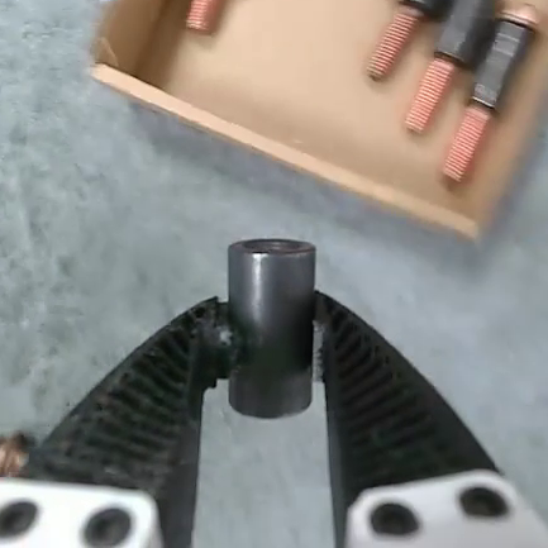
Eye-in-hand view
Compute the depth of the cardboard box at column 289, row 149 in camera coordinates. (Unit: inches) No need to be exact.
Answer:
8 inches
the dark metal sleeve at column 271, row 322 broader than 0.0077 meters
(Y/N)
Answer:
Y
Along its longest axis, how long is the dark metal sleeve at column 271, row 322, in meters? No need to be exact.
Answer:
0.04 meters
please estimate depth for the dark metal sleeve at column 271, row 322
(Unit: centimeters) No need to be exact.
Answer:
12 centimeters
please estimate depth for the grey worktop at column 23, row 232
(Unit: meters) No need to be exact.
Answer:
0.25 meters
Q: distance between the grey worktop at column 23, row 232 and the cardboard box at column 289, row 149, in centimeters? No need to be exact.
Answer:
12 centimeters
